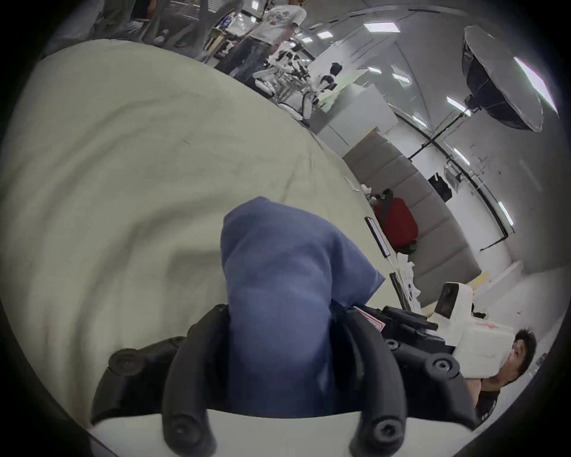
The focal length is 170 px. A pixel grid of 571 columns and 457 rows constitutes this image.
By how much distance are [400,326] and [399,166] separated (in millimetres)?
986

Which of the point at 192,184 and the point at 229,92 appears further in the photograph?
the point at 229,92

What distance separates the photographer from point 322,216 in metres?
0.301

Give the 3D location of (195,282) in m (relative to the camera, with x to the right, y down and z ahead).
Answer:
(-0.059, 0.035, 0.097)

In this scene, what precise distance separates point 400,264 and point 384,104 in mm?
3241

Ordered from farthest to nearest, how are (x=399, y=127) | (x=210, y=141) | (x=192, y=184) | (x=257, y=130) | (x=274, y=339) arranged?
(x=399, y=127), (x=257, y=130), (x=210, y=141), (x=192, y=184), (x=274, y=339)

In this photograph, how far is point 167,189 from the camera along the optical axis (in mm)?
117

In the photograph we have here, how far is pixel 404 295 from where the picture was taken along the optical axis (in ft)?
1.440

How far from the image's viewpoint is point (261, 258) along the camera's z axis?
0.089 metres

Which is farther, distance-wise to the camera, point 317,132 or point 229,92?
point 317,132

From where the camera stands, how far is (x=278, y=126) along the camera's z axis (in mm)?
474

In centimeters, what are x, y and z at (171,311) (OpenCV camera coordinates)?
(-6.7, 4.8, 7.7)

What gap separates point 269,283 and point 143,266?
78 mm

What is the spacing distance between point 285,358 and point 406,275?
0.742m

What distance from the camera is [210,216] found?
13.6 cm

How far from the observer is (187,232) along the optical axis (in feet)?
0.371

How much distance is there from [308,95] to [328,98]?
78.5cm

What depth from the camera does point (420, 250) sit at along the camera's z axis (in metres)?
0.644

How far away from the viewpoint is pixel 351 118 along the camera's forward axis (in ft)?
8.263

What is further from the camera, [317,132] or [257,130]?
[317,132]

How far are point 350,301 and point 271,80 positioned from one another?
418.9 cm

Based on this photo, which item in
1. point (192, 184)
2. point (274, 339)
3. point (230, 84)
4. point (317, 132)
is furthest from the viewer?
point (317, 132)

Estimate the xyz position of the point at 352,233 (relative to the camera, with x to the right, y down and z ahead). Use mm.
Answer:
(153, 11, 373)
